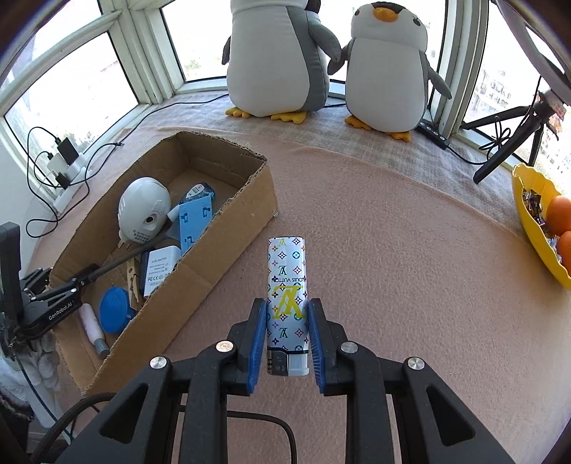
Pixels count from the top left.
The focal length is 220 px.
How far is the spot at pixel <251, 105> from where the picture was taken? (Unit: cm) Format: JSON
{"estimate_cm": 30.1}

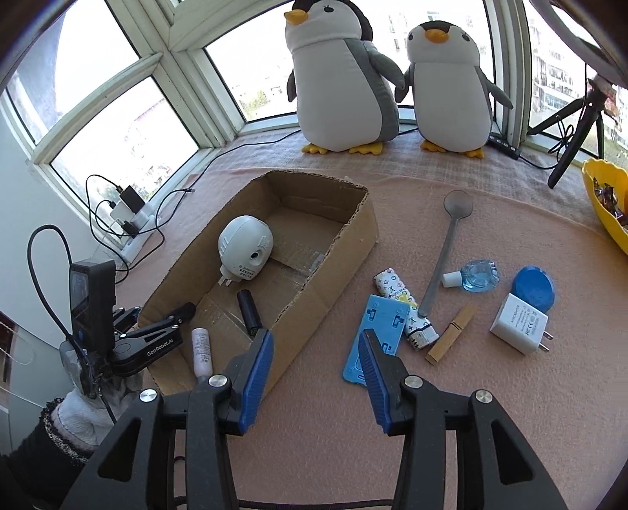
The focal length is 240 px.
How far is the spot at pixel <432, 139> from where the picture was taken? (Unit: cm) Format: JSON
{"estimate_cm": 29.7}

